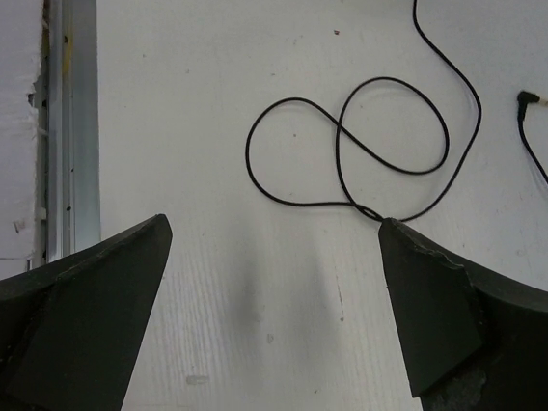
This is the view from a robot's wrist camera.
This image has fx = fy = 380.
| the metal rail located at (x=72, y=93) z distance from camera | 29 centimeters |
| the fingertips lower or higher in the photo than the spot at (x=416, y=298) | higher |
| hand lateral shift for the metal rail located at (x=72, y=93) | left 16 centimeters |
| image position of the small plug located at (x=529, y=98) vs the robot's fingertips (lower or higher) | higher |
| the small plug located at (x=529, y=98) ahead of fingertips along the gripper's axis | 15 centimeters |
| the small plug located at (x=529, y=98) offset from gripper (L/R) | right 19 centimeters |
